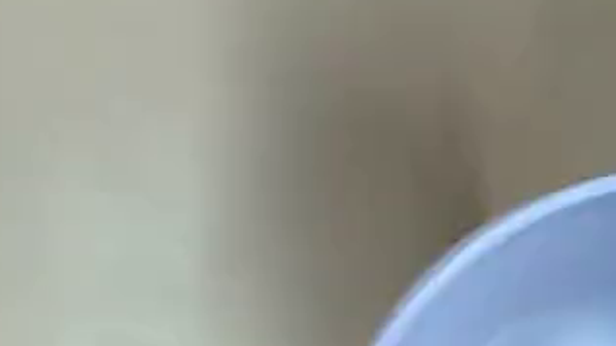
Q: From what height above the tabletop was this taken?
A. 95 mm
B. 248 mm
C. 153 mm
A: B
